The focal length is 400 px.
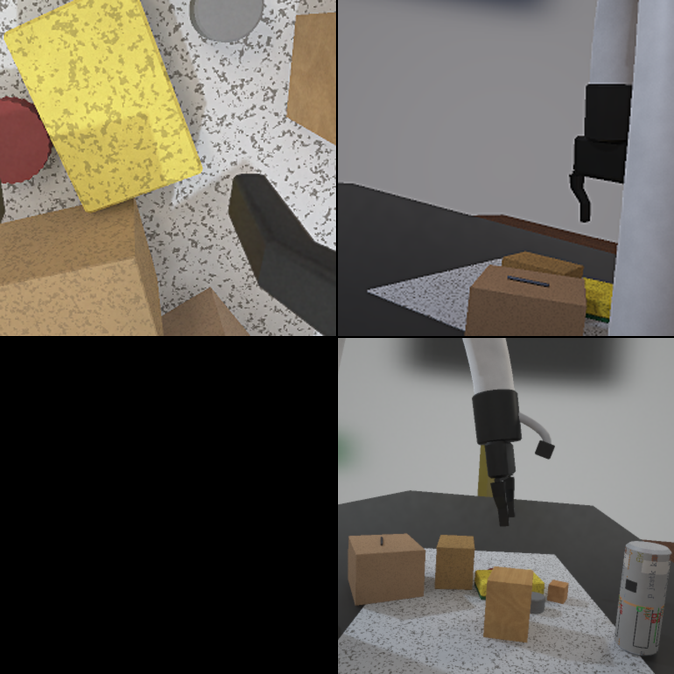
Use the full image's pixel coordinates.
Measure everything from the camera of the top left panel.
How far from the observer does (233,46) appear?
0.229 meters

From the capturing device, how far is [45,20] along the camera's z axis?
0.188m

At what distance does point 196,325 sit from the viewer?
0.258 metres

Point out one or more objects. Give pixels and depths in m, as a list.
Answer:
- cylinder [226,6]: 0.200 m
- sponge [105,96]: 0.204 m
- box [66,295]: 0.188 m
- cap [8,139]: 0.221 m

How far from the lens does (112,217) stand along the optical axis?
22.6cm
